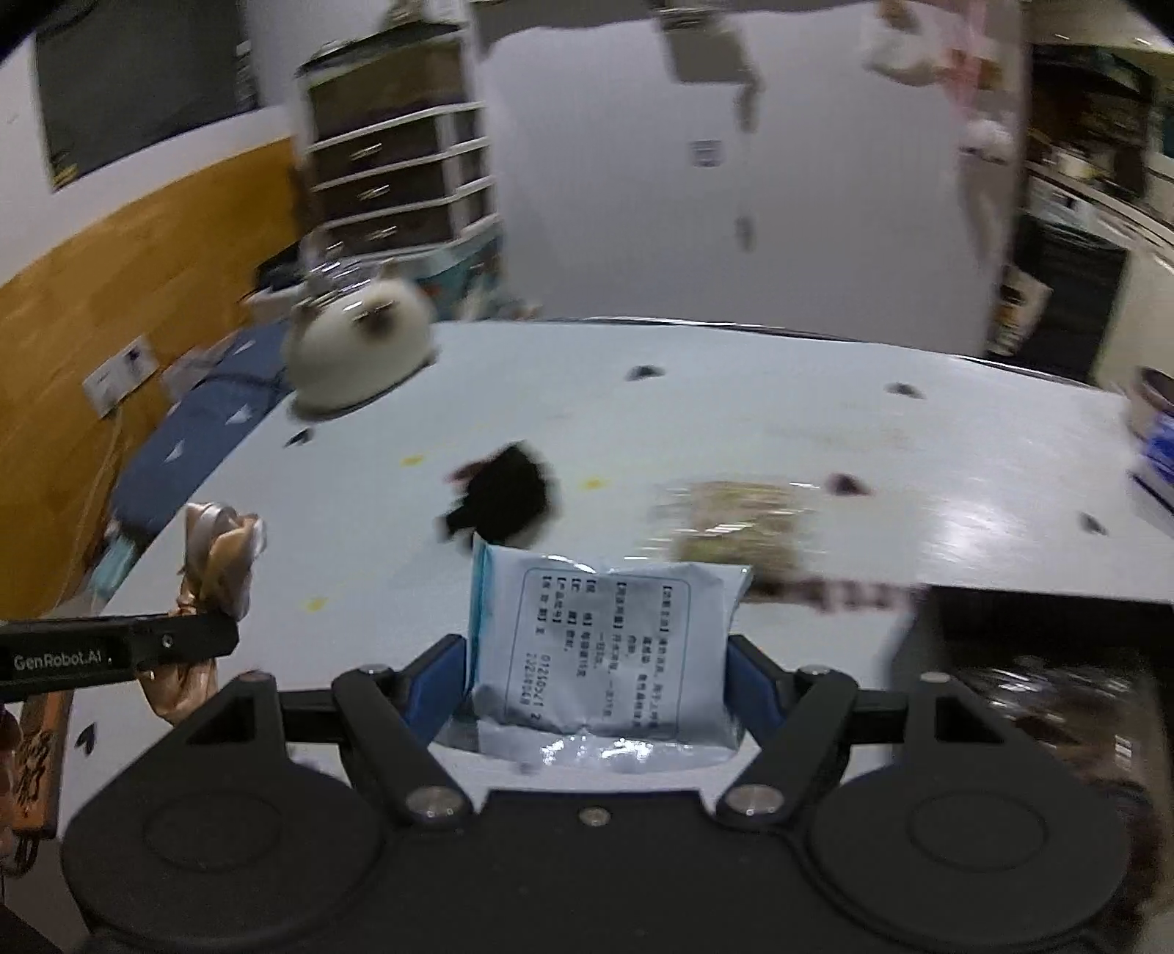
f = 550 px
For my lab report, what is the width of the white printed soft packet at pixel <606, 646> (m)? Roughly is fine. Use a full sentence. To fit around the white printed soft packet at pixel <606, 646>, the fingers should spread 0.06 m.
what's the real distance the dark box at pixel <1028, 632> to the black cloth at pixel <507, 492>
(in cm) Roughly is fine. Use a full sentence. As the crow flies, the dark box at pixel <1028, 632> to the black cloth at pixel <507, 492> is 33 cm.
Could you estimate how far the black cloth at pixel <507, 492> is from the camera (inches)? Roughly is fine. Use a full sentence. Seen from the camera, the black cloth at pixel <507, 492> lies at a depth of 14 in.
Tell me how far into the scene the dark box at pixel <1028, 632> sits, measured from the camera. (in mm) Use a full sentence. From the viewpoint of this photo, the dark box at pixel <1028, 632> is 224 mm away.
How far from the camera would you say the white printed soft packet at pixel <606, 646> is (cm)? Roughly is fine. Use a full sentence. The white printed soft packet at pixel <606, 646> sits 12 cm from the camera.
